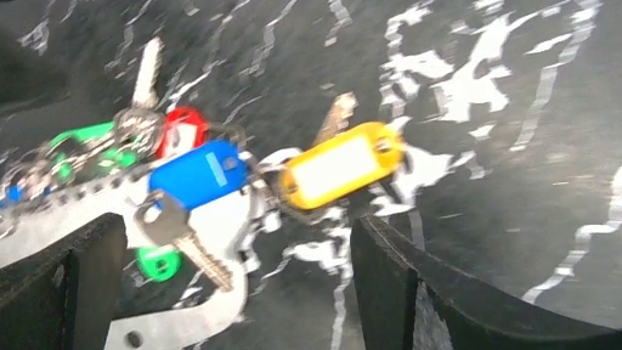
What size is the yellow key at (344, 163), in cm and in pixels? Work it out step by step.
Actual span ≈ 5.0 cm
Edges: (283, 192), (400, 138)
Apparent span = sqrt((400 - 283)^2 + (192 - 138)^2) = 129 px
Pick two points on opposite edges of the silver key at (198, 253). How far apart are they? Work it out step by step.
Actual span ≈ 5.2 cm
Edges: (144, 203), (233, 285)
Apparent span = sqrt((233 - 144)^2 + (285 - 203)^2) = 121 px
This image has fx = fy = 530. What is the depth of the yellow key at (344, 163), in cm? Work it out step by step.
Distance from the camera = focal length * actual span / apparent span = 530 * 5.0 / 129 = 20.5 cm
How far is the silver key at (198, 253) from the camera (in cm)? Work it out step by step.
Distance from the camera = focal length * actual span / apparent span = 530 * 5.2 / 121 = 22.8 cm
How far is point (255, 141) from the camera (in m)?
0.22
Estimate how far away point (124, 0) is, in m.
0.25
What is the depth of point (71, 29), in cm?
26.0
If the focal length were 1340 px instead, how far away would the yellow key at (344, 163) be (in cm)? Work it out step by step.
Distance from the camera = focal length * actual span / apparent span = 1340 * 5.0 / 129 = 51.9 cm
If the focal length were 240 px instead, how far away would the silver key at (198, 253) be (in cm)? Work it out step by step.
Distance from the camera = focal length * actual span / apparent span = 240 * 5.2 / 121 = 10.3 cm
